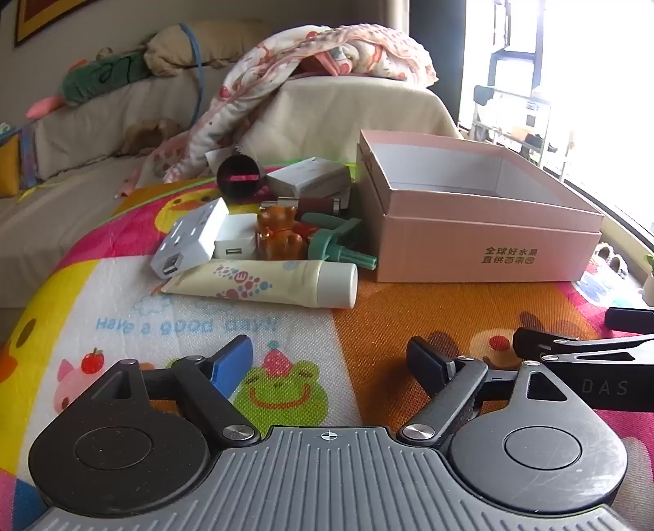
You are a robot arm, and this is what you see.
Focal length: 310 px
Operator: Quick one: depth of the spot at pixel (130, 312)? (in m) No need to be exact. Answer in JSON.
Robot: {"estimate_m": 0.17}
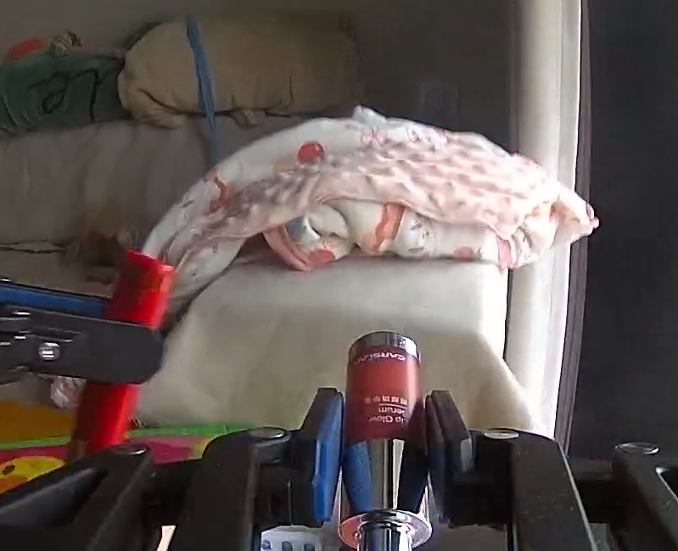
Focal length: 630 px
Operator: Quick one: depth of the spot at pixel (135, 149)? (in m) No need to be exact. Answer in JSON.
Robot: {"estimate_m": 1.16}
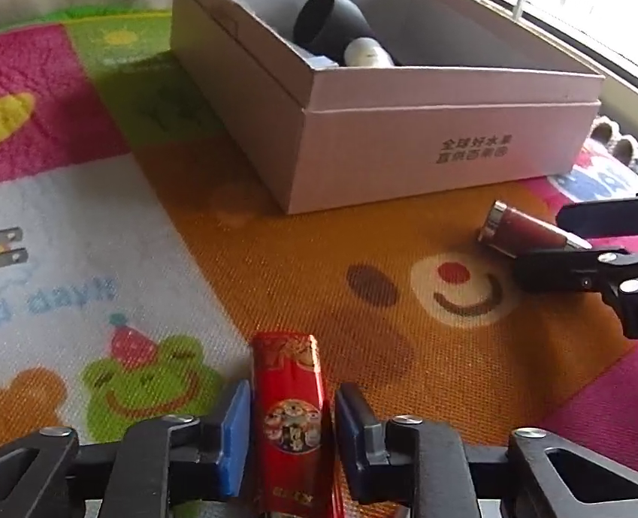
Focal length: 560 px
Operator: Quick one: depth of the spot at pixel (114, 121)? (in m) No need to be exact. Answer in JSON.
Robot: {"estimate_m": 0.27}
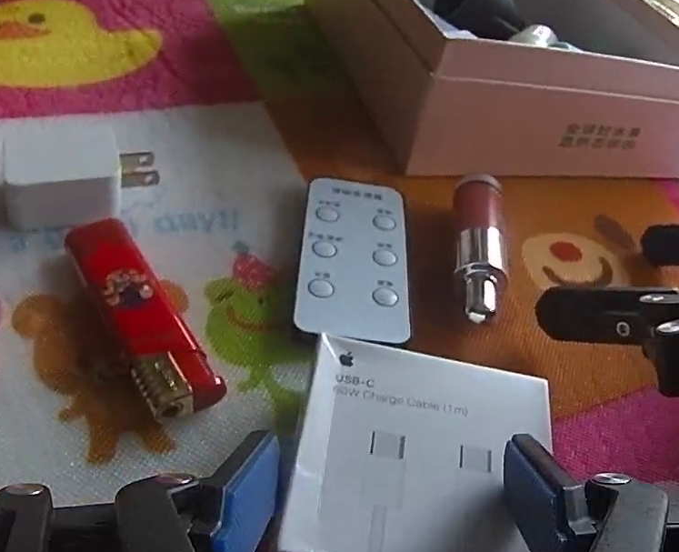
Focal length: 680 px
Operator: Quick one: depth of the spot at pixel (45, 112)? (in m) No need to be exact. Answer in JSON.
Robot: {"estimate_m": 0.28}
